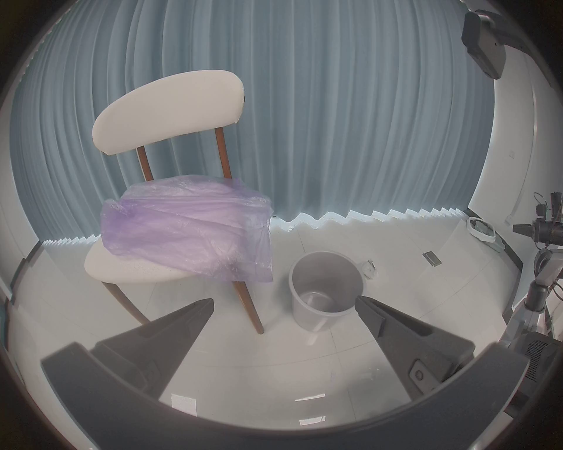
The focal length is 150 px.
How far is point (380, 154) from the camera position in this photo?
829 millimetres

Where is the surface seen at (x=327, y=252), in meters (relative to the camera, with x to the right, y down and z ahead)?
(0.168, 0.097, 0.529)

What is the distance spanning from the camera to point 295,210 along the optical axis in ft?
3.370

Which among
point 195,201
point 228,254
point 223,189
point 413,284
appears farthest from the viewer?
point 413,284

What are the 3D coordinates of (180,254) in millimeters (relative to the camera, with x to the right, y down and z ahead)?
(-153, 44, 202)

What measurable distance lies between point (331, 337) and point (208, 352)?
0.472 metres

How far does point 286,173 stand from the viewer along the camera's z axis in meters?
0.860

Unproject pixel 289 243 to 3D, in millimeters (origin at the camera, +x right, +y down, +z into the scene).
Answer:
(51, 110, 946)

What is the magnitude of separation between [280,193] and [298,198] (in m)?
0.125

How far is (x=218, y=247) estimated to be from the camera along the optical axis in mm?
214

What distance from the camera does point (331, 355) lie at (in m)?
0.426

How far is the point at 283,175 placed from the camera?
2.882 ft

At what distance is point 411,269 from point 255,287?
88.0 centimetres

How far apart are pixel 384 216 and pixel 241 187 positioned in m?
1.261

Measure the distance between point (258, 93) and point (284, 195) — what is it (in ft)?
1.970

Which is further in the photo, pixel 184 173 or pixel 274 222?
pixel 274 222

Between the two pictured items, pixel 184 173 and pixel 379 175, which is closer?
pixel 184 173

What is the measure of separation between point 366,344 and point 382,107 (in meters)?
1.211

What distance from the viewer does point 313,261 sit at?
53.7cm

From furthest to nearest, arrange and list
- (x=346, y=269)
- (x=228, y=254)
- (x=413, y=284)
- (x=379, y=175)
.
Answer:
1. (x=379, y=175)
2. (x=413, y=284)
3. (x=346, y=269)
4. (x=228, y=254)

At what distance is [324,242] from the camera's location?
940 mm

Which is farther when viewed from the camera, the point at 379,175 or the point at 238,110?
the point at 379,175

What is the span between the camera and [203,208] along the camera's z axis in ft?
0.974
